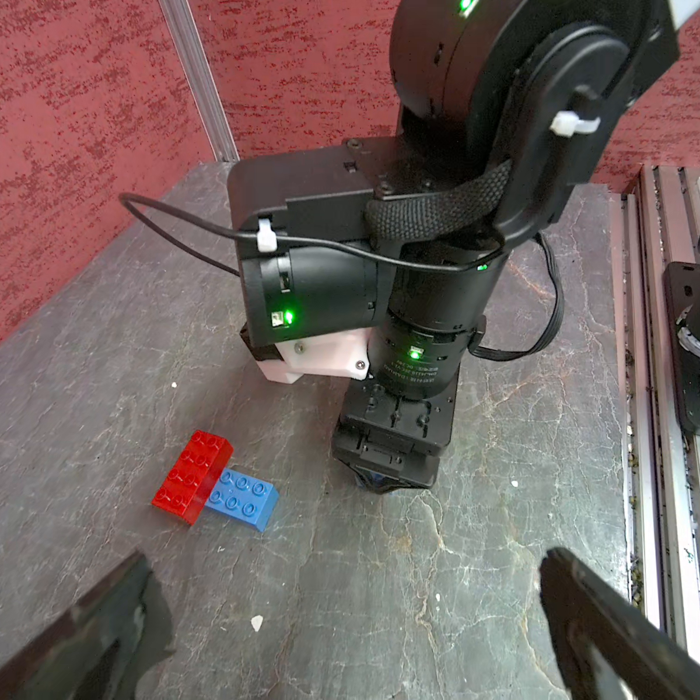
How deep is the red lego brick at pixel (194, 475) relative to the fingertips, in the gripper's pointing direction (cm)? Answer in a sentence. The fingertips would draw even with the red lego brick at pixel (194, 475) after a forward move of 17 cm.
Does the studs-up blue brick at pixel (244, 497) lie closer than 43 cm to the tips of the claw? Yes
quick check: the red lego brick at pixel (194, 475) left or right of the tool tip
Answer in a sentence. Measured against the claw, the red lego brick at pixel (194, 475) lies left.
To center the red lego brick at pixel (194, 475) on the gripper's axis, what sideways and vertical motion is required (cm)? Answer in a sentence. The sideways and vertical offset from the gripper's axis to the red lego brick at pixel (194, 475) is 12 cm left and 14 cm down.
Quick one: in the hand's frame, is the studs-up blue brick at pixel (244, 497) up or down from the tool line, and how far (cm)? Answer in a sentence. For the arm to point straight at the studs-up blue brick at pixel (244, 497), its up/down shift in the end effector's frame is 15 cm down.
